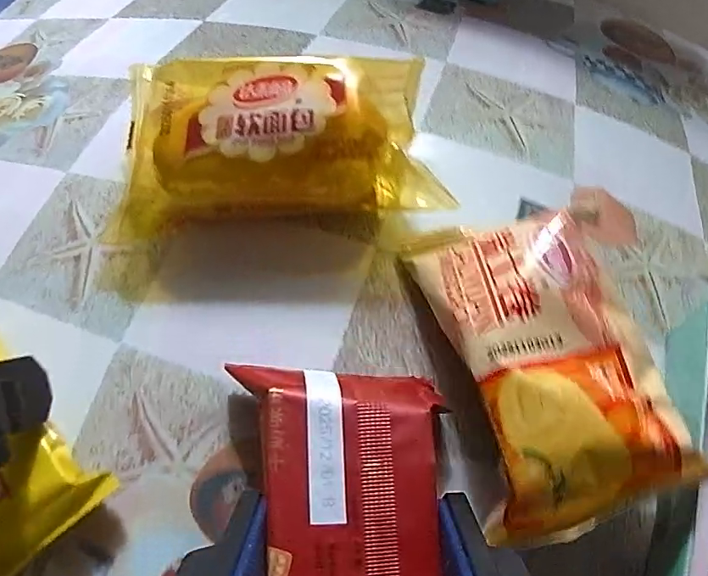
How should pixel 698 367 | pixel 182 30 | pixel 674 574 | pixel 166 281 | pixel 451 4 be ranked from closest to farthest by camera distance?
pixel 674 574
pixel 698 367
pixel 166 281
pixel 182 30
pixel 451 4

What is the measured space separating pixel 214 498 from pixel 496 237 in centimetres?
10.9

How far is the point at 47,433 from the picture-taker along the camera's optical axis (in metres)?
0.118

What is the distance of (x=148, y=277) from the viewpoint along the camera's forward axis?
168mm

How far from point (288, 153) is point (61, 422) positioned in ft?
0.355

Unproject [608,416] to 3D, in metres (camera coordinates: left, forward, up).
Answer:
(-0.060, 0.110, -0.028)

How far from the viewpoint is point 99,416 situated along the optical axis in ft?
0.464

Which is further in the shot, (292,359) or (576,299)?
(292,359)

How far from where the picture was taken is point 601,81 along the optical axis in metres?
0.250

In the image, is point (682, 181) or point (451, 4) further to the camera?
point (451, 4)

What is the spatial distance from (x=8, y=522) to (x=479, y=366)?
0.131 metres

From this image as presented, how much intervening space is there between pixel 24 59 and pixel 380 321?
0.871ft

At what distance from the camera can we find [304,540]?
103 millimetres

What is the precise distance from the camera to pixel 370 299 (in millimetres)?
168

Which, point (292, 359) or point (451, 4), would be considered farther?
point (451, 4)

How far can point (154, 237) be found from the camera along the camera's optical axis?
17.7 centimetres

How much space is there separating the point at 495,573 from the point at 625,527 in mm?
82

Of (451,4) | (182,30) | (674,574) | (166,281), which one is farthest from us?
(451,4)

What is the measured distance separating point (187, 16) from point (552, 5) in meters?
0.228

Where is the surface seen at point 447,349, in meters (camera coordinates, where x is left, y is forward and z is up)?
(-0.029, 0.160, -0.019)

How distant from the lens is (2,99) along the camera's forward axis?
0.225m

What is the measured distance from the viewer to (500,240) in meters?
0.145

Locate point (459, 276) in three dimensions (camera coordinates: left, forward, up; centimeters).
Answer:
(-2.9, 14.3, 0.3)
